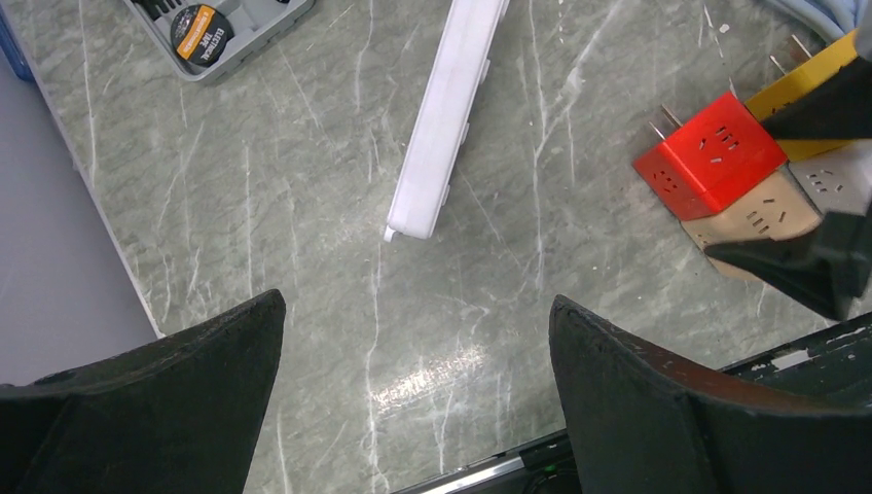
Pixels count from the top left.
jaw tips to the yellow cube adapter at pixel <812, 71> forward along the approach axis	0.192 m
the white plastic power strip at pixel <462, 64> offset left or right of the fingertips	right by 0.021 m
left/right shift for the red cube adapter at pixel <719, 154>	right by 0.190 m
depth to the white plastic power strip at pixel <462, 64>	0.269 m
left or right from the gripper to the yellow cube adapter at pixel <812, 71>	right
